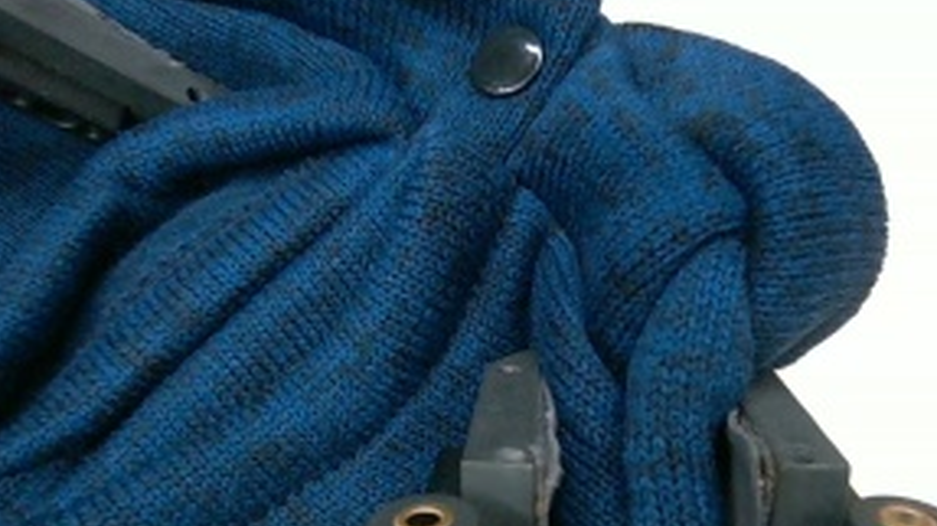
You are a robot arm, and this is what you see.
How far from the camera would you say the button near <507, 60> is? Give it in cm.
Answer:
9.5 cm
Judging by the image, how wide do you think the button near <507, 60> is? Give it in cm.
Answer:
1.0 cm
